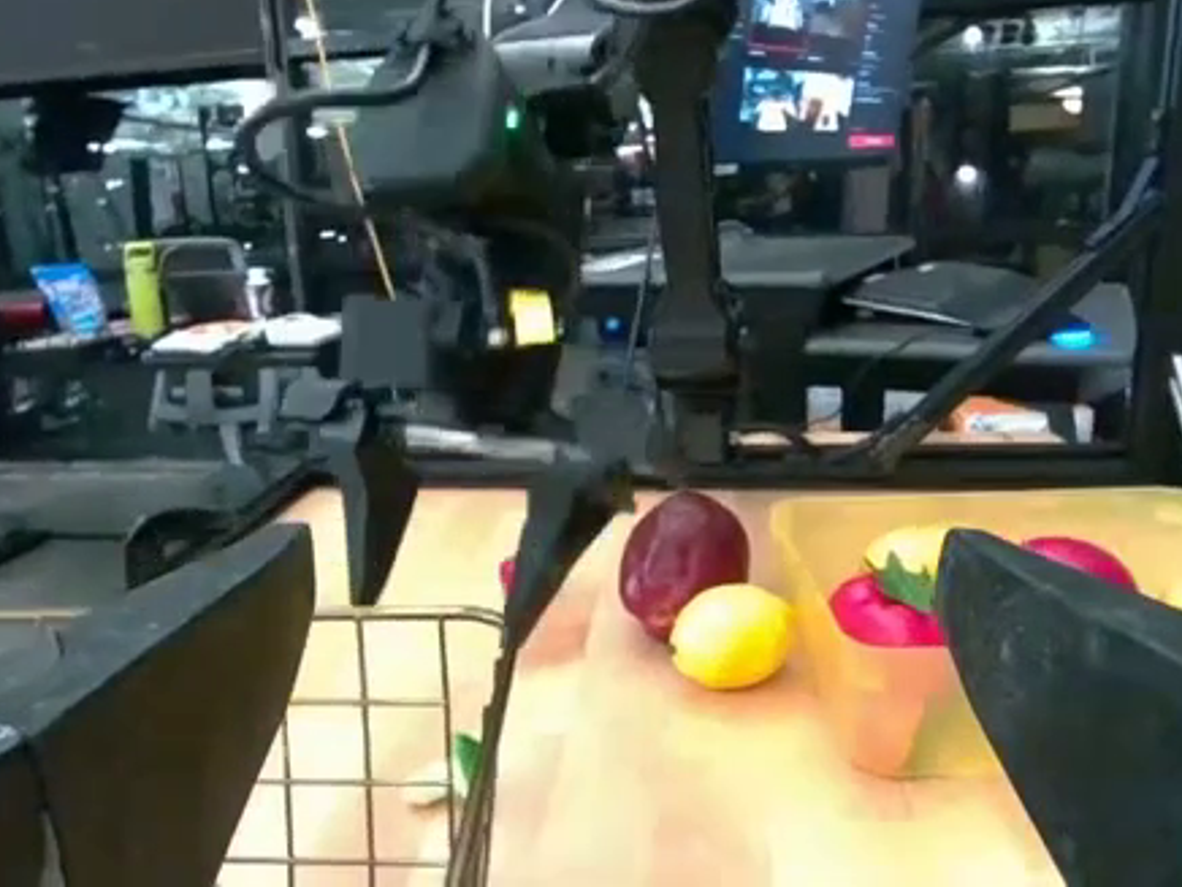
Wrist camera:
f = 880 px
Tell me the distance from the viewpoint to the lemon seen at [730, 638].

44.7 centimetres

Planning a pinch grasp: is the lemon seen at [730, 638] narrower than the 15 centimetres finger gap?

yes

